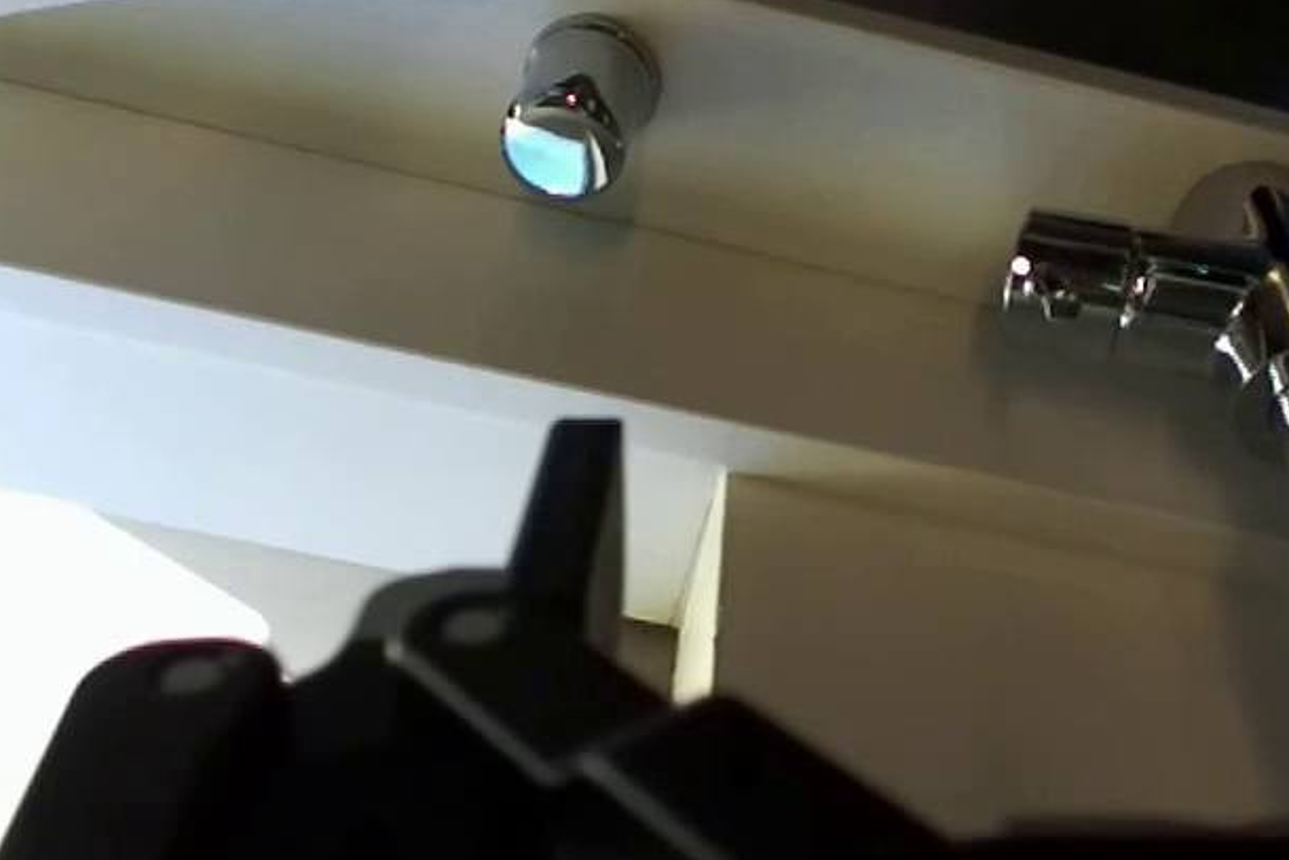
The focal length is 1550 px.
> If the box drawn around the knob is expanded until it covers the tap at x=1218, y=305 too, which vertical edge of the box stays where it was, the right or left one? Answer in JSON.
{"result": "left"}
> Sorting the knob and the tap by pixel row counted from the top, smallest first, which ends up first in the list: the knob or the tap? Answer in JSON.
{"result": "the knob"}
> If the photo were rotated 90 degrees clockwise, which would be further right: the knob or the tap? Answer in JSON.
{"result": "the knob"}
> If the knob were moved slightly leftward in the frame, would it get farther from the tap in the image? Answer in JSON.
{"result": "yes"}
